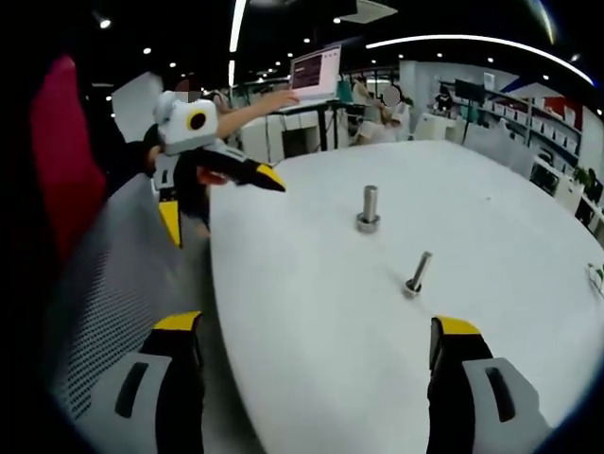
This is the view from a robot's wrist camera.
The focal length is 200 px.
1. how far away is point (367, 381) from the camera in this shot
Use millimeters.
around 128 millimeters
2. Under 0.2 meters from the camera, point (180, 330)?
yep
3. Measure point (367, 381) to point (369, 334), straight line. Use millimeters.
around 49 millimeters
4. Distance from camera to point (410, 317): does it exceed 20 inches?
nope
